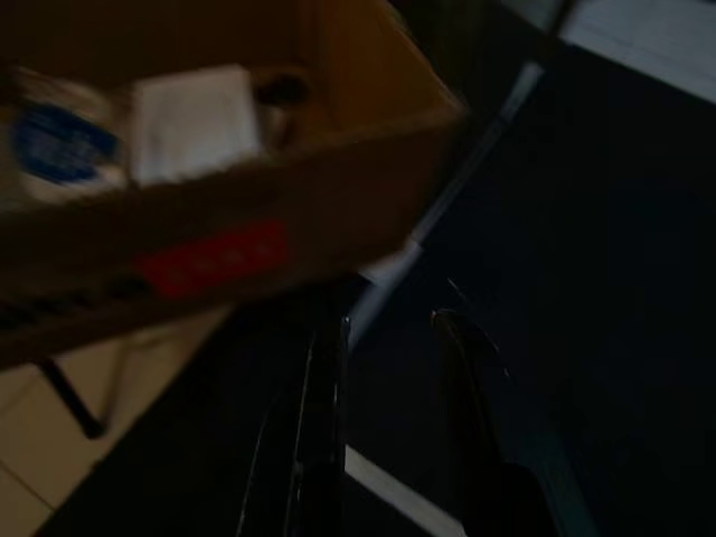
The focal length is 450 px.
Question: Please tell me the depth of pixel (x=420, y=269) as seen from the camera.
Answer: Roughly 865 millimeters from the viewpoint.

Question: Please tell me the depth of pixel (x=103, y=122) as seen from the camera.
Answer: Roughly 440 millimeters from the viewpoint.

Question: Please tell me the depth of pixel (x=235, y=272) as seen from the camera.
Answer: Roughly 311 millimeters from the viewpoint.

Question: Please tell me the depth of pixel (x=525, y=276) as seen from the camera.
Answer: Roughly 872 millimeters from the viewpoint.

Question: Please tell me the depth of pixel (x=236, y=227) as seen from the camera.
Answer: Roughly 266 millimeters from the viewpoint.

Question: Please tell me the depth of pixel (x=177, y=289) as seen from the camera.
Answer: Roughly 301 millimeters from the viewpoint.

